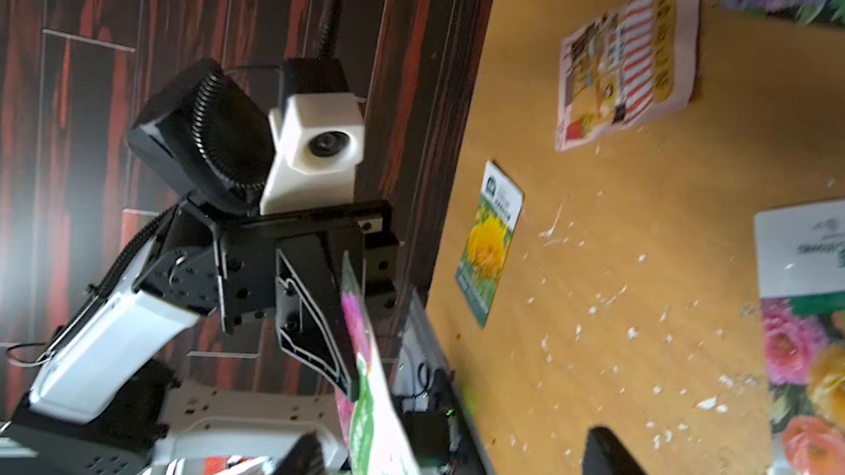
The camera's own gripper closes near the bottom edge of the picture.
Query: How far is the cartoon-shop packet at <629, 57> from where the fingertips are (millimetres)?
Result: 376 mm
